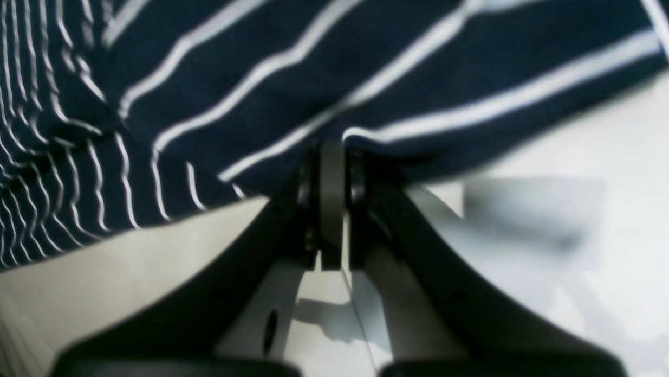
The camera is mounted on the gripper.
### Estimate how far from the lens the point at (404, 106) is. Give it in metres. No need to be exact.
around 0.10 m

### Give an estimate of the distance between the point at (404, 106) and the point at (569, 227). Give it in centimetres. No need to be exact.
around 7 cm

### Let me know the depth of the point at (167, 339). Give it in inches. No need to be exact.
around 2 in

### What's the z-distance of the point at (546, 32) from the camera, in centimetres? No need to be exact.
around 9 cm

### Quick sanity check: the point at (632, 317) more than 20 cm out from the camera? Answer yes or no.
no

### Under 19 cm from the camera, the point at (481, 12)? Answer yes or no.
yes

